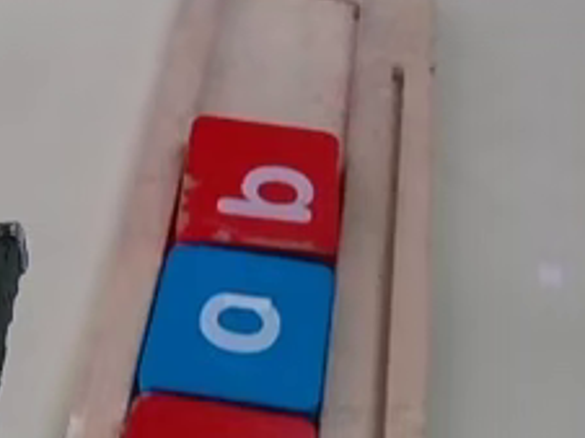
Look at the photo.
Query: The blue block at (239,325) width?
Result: ~3.1 centimeters
